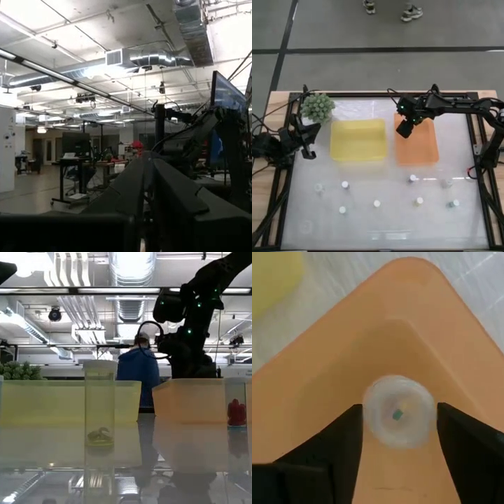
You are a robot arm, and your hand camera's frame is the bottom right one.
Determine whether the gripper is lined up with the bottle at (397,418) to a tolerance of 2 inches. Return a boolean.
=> True
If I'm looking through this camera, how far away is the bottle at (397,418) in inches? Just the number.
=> 6.0
